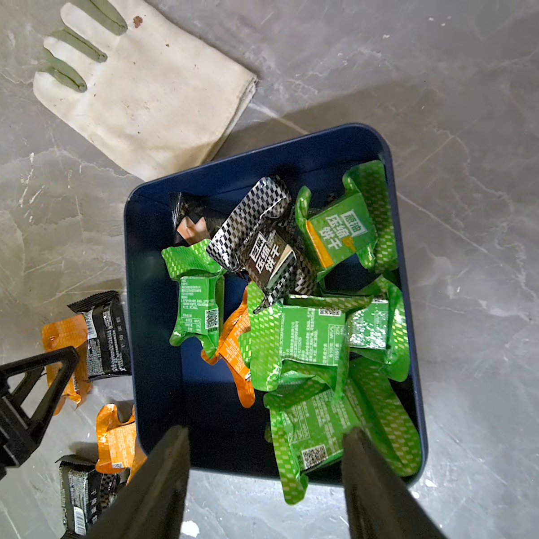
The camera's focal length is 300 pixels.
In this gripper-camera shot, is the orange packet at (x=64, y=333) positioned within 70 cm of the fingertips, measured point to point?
yes
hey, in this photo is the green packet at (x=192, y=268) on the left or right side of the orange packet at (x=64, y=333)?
right
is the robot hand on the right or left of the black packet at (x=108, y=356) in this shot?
right
